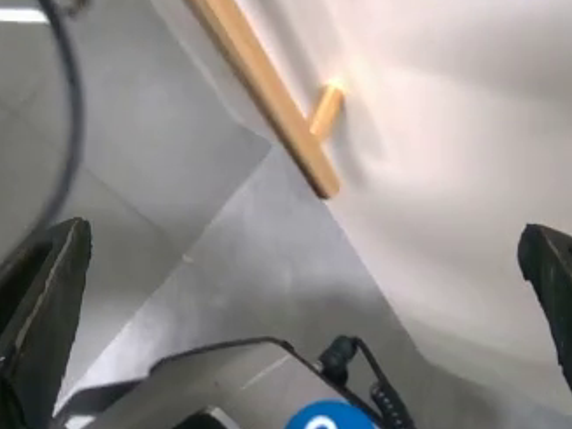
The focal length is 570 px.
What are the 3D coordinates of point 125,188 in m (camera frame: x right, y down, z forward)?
(-0.229, -0.037, 0.786)

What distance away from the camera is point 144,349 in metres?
0.880

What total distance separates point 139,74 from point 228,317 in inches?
14.51

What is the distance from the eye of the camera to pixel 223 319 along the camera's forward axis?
2.771 feet

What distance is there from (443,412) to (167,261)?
1.567 ft

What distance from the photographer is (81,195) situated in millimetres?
738

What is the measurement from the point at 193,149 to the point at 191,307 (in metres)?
0.245

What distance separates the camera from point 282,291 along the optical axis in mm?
824

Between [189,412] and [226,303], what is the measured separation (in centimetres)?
31.1

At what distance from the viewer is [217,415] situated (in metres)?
0.536

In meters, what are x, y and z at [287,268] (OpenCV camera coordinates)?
(-0.002, 0.081, 0.837)

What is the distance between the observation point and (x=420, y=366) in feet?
2.319

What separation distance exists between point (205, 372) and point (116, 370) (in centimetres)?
38.9

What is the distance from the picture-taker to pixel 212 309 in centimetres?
85.9

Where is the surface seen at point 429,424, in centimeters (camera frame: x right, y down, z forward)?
(17.2, 25.6, 67.6)

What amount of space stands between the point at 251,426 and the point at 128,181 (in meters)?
0.409

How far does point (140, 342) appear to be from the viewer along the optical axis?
888 mm

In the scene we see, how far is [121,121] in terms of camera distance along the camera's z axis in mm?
738
